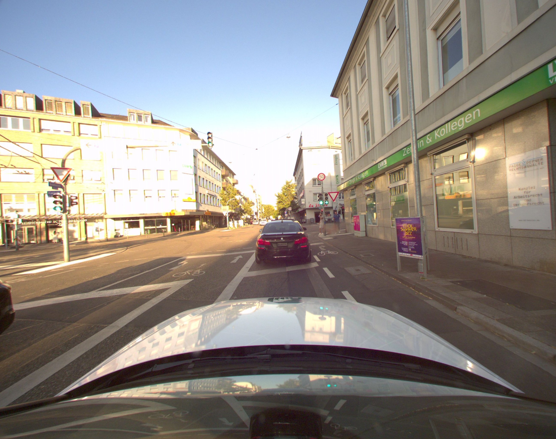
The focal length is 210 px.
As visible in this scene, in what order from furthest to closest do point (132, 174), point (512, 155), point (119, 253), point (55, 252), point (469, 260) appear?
point (132, 174) > point (55, 252) > point (119, 253) > point (469, 260) > point (512, 155)

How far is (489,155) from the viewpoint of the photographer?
4991 mm

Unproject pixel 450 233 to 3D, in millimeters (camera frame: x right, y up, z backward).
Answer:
(5109, -447, -6322)

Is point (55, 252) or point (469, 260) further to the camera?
point (55, 252)

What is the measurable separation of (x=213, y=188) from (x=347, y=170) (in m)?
35.6

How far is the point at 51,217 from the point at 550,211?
40.0m

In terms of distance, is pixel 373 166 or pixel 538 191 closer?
pixel 538 191

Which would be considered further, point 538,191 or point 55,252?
point 55,252

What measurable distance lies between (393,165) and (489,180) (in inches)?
149

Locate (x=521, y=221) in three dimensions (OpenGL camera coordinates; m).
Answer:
(5.04, -0.07, -4.39)

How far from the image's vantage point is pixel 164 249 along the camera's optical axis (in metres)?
11.9

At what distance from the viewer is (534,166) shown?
411 centimetres

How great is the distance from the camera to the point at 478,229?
17.7 feet

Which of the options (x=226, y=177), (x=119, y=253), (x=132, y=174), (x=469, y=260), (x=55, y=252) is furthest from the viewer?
(x=226, y=177)

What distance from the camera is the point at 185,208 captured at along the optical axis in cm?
3317

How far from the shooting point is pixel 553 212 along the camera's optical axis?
3.92 metres

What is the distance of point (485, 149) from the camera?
16.7ft

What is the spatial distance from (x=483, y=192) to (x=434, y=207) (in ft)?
5.62

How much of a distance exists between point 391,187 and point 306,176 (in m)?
35.7

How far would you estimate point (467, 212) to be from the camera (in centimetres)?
577

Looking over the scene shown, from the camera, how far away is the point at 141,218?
100ft

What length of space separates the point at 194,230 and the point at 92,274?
2984cm

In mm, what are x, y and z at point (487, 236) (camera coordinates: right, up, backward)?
(5108, -454, -5178)
